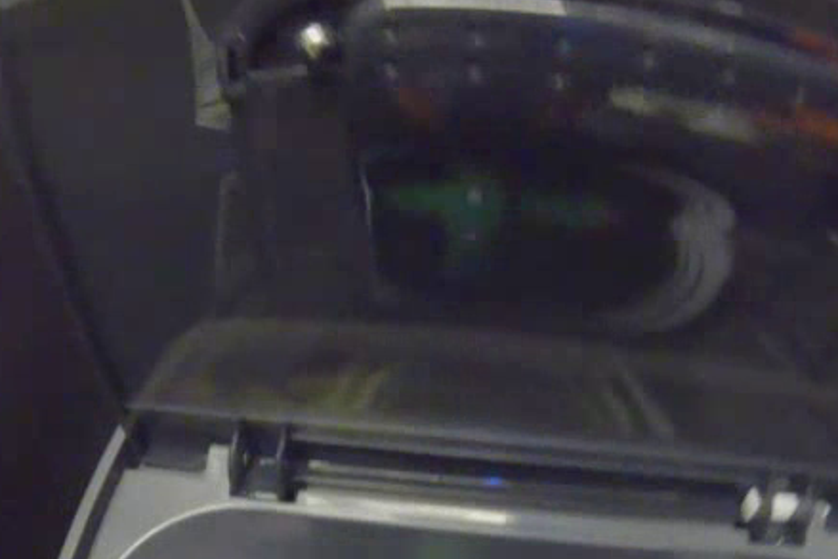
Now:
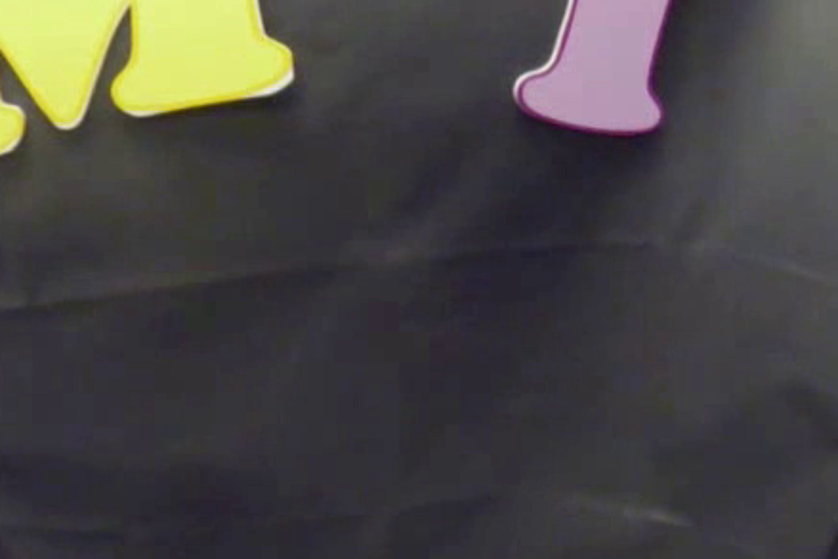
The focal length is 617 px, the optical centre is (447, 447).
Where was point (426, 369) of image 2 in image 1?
hidden
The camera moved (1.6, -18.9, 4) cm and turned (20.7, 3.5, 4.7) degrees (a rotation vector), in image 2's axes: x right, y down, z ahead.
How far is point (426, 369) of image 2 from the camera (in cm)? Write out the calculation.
Same point in image 1: hidden, so can't triangulate
Depth by eye ≈ 47.3 cm
